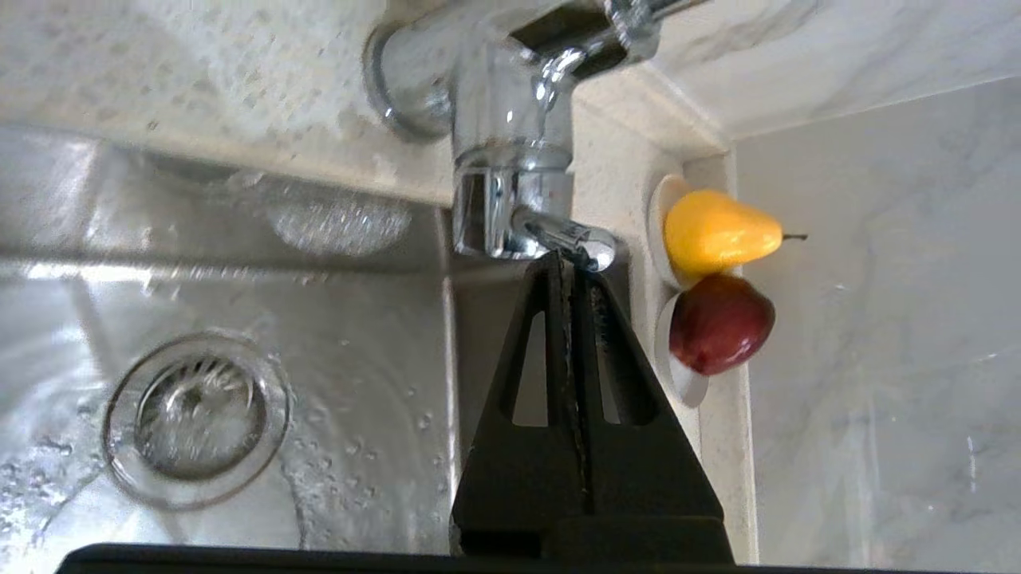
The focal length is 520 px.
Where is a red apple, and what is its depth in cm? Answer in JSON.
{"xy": [724, 313], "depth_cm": 43.4}
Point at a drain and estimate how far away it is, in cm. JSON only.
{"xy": [196, 415], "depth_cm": 36.9}
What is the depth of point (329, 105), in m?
0.220
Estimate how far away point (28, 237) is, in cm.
25.3
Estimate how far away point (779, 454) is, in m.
0.494
